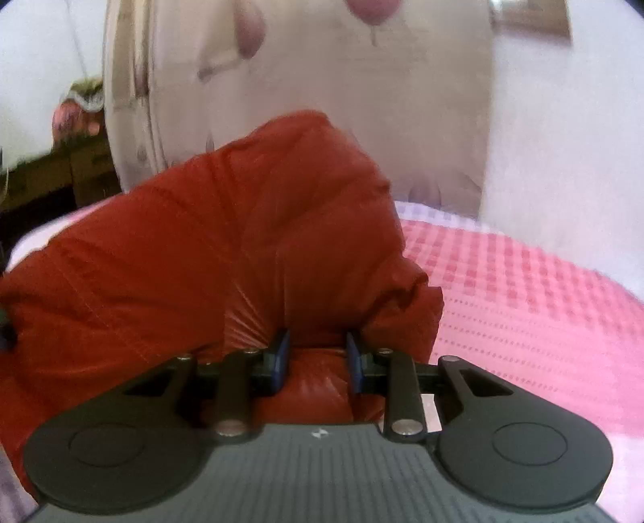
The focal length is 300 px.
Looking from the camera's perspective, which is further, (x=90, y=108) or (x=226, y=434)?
(x=90, y=108)

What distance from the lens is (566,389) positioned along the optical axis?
6.43 inches

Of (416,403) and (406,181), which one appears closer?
(416,403)

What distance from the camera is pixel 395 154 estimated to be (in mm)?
455

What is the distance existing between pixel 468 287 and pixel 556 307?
0.110 metres

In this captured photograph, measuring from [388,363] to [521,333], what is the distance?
0.211m

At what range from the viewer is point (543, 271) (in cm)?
31.1

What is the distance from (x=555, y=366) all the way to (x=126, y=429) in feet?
0.917

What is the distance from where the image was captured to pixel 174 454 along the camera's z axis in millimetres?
45

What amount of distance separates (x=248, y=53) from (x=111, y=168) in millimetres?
939

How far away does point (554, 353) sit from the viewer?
7.80 inches

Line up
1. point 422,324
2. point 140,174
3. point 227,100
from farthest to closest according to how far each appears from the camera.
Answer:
point 140,174 > point 227,100 > point 422,324

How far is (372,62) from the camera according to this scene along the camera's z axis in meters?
0.380

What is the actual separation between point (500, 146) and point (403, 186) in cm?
17.8

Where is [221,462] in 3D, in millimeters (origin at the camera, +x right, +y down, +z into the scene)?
(-19, 36, 46)

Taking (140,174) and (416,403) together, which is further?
(140,174)

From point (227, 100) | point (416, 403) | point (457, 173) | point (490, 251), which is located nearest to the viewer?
point (416, 403)

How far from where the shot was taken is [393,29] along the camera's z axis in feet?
1.083

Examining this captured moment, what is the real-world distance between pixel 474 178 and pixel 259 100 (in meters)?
0.444

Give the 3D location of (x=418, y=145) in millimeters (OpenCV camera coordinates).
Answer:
(152, -199, 425)

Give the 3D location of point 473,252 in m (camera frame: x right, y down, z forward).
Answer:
(0.201, -0.025, 0.363)

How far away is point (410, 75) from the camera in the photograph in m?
0.366

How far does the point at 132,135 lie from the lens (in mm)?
989
